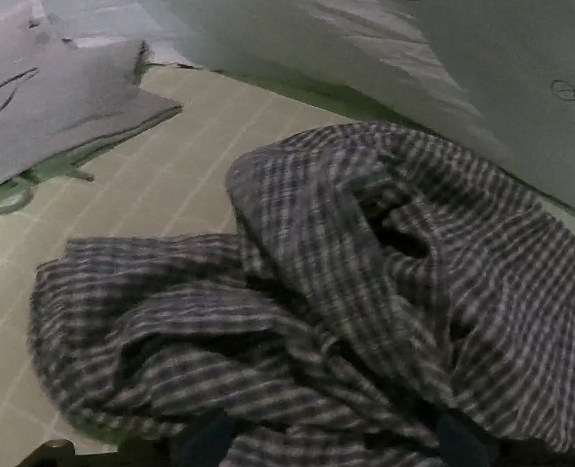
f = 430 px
Depth to the spot at pixel (3, 241), please.
It's about 293 mm away.
Depth to the spot at pixel (326, 79), please.
It's about 495 mm away.
Depth to the spot at pixel (568, 204), please.
It's about 462 mm away.
Depth to the spot at pixel (25, 327), please.
It's about 247 mm away.
Depth to the spot at pixel (94, 121), please.
It's about 378 mm away.
